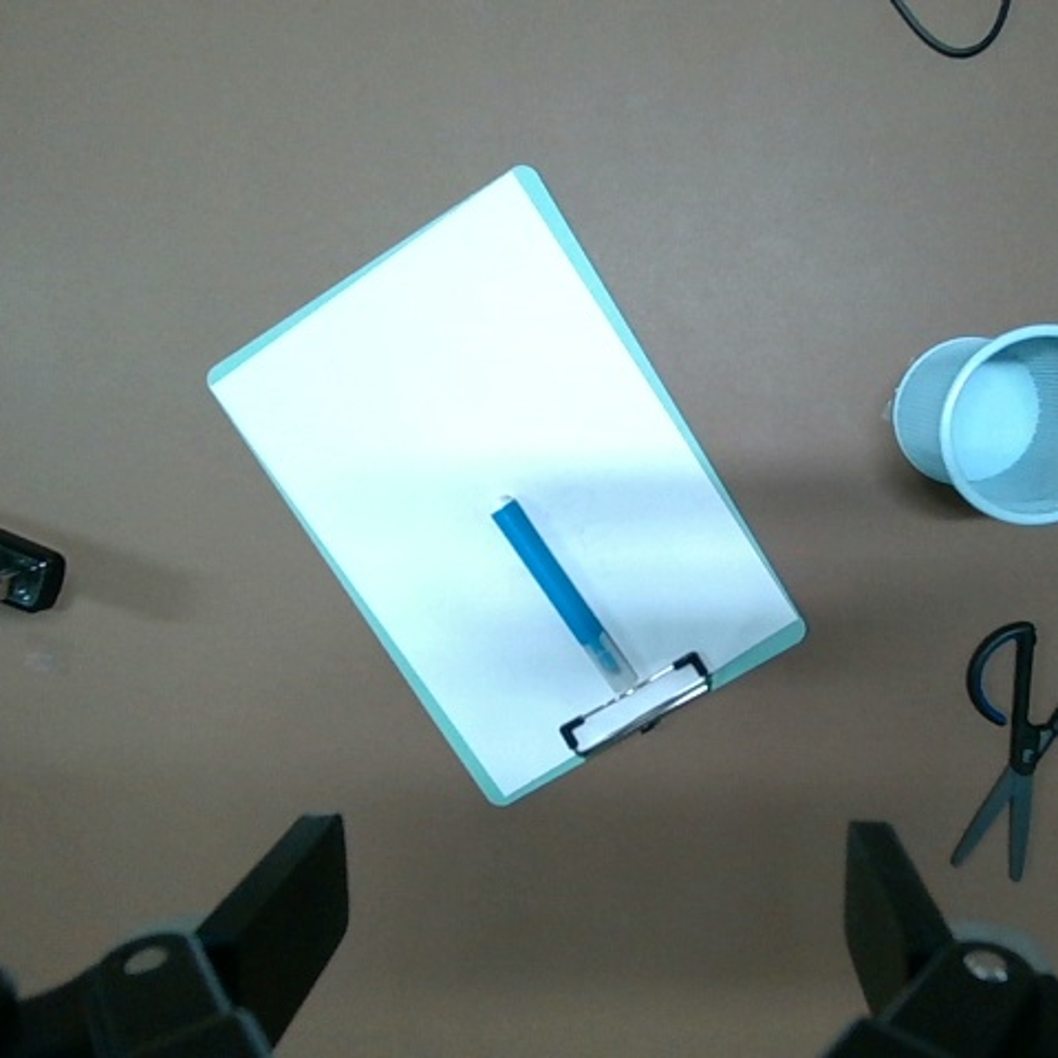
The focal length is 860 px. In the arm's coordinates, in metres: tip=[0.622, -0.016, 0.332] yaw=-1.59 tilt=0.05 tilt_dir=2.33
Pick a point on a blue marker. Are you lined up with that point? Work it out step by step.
Blue marker: pixel (510, 516)
Spot straight below the gripper: (655, 549)
Gap right in the picture ≈ -0.081 m
Gap up in the picture ≈ 0.021 m
Picture right, in the arm's axes = (cos(yaw), sin(yaw)) = (cos(-1.59), sin(-1.59)) = (-0.019, -1.000)
Picture up, in the arm's axes = (-sin(yaw), cos(yaw)) = (1.000, -0.019)
Move = gap right × picture right + gap up × picture up = -0.081 × (-0.019, -1.000) + 0.021 × (1.000, -0.019) = (0.023, 0.081) m
Target = tip + move = (0.622, -0.016) + (0.023, 0.081) = (0.645, 0.065) m
Distance to move = √(0.023² + 0.081²) = 0.084 m
Lined up (within 0.02 m)? 0.084 ≥ 0.02, so no
